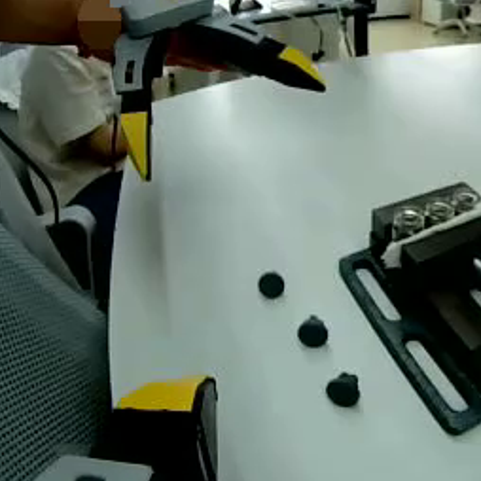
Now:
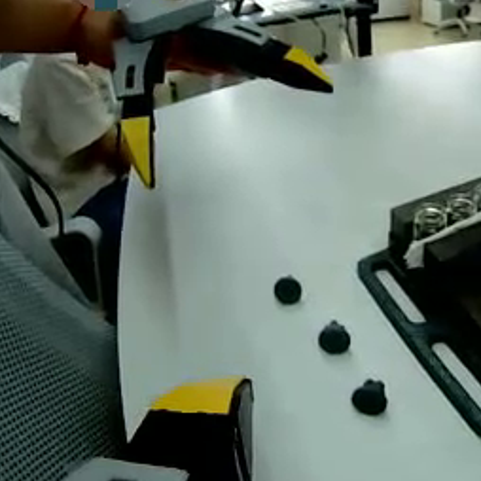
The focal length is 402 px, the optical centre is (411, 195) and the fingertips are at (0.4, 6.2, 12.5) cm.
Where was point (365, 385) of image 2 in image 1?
[339, 377]
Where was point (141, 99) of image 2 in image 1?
[139, 94]
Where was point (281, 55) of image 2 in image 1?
[275, 54]
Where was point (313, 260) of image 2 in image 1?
[298, 256]
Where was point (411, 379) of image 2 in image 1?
[384, 374]
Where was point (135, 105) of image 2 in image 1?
[134, 100]
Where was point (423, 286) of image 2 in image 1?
[399, 286]
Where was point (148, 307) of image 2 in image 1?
[141, 297]
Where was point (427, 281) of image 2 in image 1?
[403, 280]
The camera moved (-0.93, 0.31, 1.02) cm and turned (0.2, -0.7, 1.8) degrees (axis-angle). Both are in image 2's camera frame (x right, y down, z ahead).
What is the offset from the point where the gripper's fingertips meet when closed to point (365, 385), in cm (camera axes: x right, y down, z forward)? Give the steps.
Match in image 1: (339, 377)
Lens distortion: too large to triangulate
Depth by eye ≈ 19.8 cm
Right of the camera ≈ -2.5 cm
Down from the camera ≈ 10.2 cm
Offset = (right, down, depth) - fingertips = (-2.5, 10.2, 19.8) - (0.4, 6.2, 12.5) = (-2.9, 4.0, 7.3) cm
Is that point where the fingertips would close? no
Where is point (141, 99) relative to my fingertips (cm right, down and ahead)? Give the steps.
Match in image 1: (139, 94)
Lens distortion: too large to triangulate
Depth by eye ≈ 23.1 cm
Right of the camera ≈ -19.1 cm
Down from the camera ≈ -6.8 cm
Offset = (right, down, depth) - fingertips = (-19.1, -6.8, 23.1) - (0.4, 6.2, 12.5) = (-19.5, -13.0, 10.6) cm
Is that point where the fingertips would close? no
